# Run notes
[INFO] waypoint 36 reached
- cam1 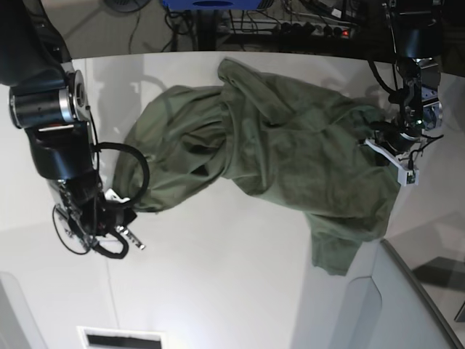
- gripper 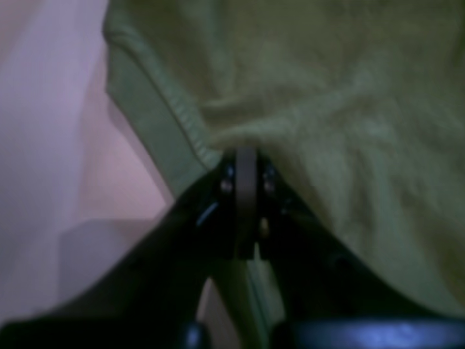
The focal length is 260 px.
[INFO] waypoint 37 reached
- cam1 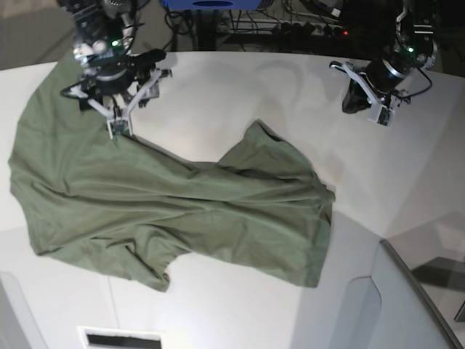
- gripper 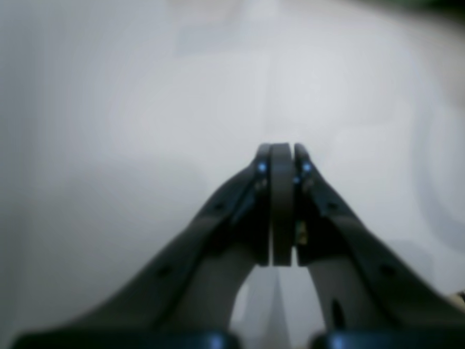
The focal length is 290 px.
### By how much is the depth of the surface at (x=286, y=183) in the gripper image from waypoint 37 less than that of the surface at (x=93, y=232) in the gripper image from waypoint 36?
3.7 cm

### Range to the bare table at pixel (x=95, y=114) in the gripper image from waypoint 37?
17.2 cm

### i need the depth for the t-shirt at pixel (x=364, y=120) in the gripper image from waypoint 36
13.2 cm

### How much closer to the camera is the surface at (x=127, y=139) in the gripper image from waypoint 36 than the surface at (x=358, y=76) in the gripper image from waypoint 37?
2.3 cm

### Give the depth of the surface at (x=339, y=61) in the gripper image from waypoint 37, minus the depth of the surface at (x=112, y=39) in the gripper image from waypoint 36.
2.8 cm

